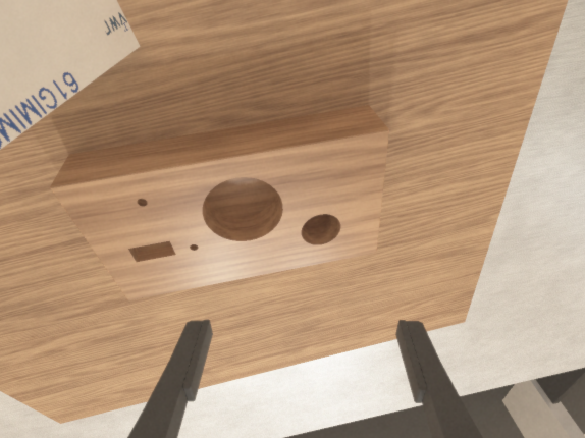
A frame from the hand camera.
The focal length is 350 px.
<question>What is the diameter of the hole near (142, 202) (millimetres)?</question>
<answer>5mm</answer>
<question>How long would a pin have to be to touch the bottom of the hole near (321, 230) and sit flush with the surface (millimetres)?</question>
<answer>25mm</answer>
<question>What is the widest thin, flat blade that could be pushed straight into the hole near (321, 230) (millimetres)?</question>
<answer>26mm</answer>
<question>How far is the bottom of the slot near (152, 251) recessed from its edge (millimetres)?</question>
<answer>9mm</answer>
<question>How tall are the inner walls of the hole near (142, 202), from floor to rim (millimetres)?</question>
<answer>6mm</answer>
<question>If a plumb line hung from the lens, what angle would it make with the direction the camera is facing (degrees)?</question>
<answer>40°</answer>
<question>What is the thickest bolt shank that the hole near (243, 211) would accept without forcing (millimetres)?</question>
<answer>47mm</answer>
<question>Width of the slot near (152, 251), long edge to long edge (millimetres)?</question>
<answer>12mm</answer>
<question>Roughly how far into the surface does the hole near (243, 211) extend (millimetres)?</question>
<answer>25mm</answer>
